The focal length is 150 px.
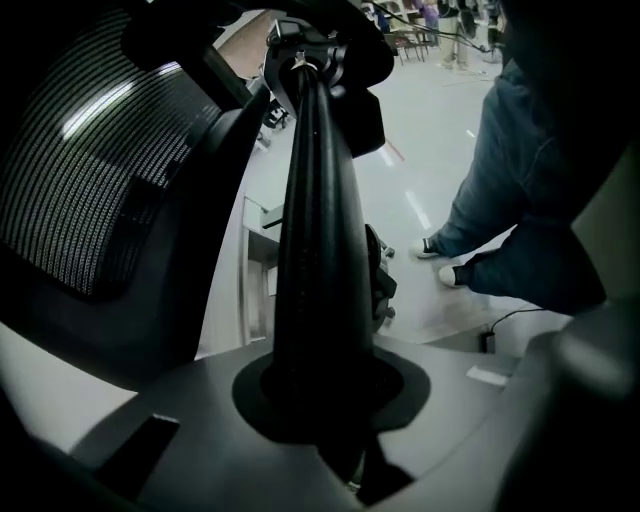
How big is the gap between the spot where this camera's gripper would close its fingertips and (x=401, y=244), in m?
1.00

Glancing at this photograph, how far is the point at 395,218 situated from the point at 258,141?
2639mm

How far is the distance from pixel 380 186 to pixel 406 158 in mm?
369

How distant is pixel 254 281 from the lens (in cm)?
107.2

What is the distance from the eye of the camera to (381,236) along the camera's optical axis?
1.02 m

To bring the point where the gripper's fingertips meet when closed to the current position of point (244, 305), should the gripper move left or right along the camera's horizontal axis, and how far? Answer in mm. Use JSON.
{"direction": "left", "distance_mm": 358}

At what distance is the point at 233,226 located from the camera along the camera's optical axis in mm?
735

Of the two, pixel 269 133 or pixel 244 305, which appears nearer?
pixel 244 305

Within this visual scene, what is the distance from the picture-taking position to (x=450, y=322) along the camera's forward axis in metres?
0.69

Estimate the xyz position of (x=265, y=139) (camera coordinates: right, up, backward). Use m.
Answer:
(-1.017, 2.102, -2.233)

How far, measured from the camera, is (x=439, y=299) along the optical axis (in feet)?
2.50

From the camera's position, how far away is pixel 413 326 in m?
0.79

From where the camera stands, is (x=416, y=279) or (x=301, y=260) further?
(x=416, y=279)

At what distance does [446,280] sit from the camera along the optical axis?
74.8 centimetres

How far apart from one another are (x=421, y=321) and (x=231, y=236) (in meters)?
1.19

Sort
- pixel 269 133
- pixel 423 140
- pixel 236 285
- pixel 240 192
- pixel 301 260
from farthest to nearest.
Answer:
pixel 269 133, pixel 423 140, pixel 240 192, pixel 236 285, pixel 301 260

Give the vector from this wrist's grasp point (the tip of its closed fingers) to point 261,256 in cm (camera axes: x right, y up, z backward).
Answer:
(-47.1, 4.8, -100.0)

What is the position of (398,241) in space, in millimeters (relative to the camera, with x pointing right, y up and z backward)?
(519, 98, -958)

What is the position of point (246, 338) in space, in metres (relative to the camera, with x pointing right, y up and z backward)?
(-0.323, -0.355, -0.561)

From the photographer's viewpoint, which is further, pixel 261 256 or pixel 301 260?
pixel 261 256

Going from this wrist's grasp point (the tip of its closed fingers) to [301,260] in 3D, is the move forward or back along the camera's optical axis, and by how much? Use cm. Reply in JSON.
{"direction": "back", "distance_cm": 4.0}

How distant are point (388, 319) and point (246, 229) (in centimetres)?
100.9

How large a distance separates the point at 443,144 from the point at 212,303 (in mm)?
2038

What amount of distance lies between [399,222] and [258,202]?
3.183 feet

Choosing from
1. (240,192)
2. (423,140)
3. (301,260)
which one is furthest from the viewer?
(423,140)

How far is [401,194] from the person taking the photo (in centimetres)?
101.7

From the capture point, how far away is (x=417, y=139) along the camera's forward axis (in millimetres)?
1040
